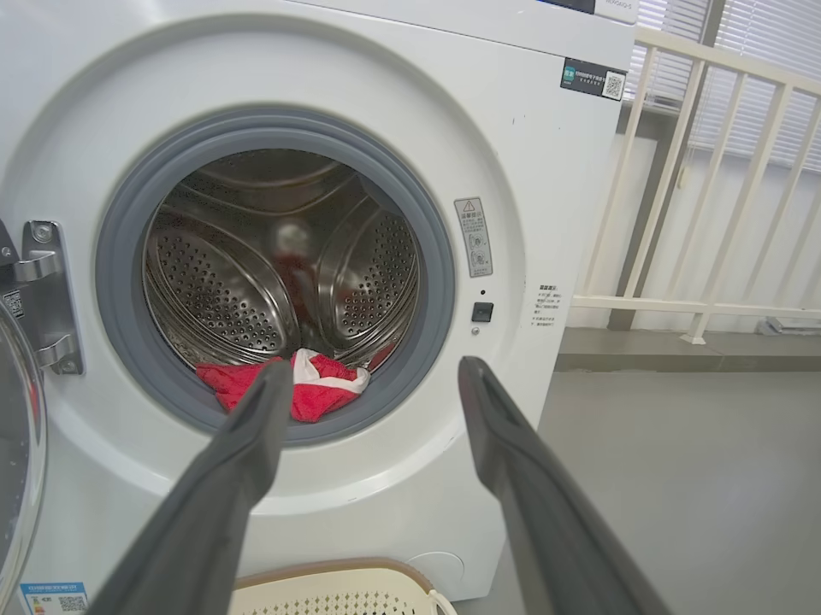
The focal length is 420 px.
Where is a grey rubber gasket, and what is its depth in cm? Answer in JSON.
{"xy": [249, 129], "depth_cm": 33.5}
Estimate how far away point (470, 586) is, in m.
0.578
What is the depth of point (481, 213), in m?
0.401
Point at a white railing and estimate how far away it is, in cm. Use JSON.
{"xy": [785, 297], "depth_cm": 170.3}
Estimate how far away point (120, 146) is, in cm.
32.1
